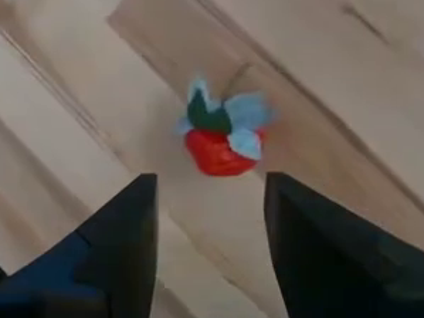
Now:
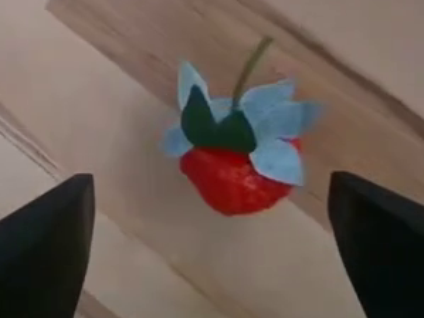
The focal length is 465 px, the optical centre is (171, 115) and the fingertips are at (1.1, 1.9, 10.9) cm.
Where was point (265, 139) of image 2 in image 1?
[238, 128]
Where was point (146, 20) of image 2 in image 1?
[172, 38]
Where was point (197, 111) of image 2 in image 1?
[198, 105]
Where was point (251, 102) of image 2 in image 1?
[233, 104]
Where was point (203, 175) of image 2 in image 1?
[196, 148]
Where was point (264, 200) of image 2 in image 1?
[235, 169]
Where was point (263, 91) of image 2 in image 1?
[242, 98]
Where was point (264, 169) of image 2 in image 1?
[236, 147]
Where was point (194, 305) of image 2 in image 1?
[182, 246]
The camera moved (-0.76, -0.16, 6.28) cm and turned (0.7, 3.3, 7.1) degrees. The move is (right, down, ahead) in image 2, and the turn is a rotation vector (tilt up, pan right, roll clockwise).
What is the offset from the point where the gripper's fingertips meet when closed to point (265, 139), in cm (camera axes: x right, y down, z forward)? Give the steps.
Same point in image 1: (238, 128)
Lens distortion: small
Corrected for the turn = (238, 128) rotated by (-0.7, -3.3, -7.1) degrees = (212, 127)
Shift in x = 212 − 265 = -53 px
Pixels from centre = 212 − 171 = 41 px
Depth = (focal length × move right − pixels from centre × move ahead) / shift = (465 × (-0.76) − 41 × 6.28) / (-53) = (-353.4 − 257.48) / (-53) = -610.88 / (-53) = 11.5 cm
Right of the camera = (x − centre x) × depth / focal length = (265 − 171) × 11.5 / 465 = 2.3 cm
Down from the camera = (y − centre y) × depth / focal length = (139 − 115) × 11.5 / 465 = 0.6 cm
Offset = (right, down, depth) − fingertips = (2.3, 0.6, 11.5) − (1.1, 1.9, 10.9) = (1.2, -1.3, 0.6) cm
Would closing now pinch that exact spot? maybe
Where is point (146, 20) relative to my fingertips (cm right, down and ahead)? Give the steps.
Same point in image 1: (172, 38)
Lens distortion: small
Corrected for the turn = (172, 38) rotated by (-0.7, -3.3, -7.1) degrees = (136, 46)
Shift in y = 46 − 20 = 26 px
Pixels from centre = 46 − 115 = -69 px
Depth = (focal length × move down − pixels from centre × move ahead) / shift = (465 × (-0.16) − (-69) × 6.28) / 26 = (-74.4 − (-433.32)) / 26 = 358.92 / 26 = 13.8 cm
Right of the camera = (x − centre x) × depth / focal length = (146 − 171) × 13.8 / 465 = -0.7 cm
Down from the camera = (y − centre y) × depth / focal length = (20 − 115) × 13.8 / 465 = -2.8 cm
Offset = (right, down, depth) − fingertips = (-0.7, -2.8, 13.8) − (1.1, 1.9, 10.9) = (-1.8, -4.7, 2.9) cm
Would closing now pinch that exact spot? no
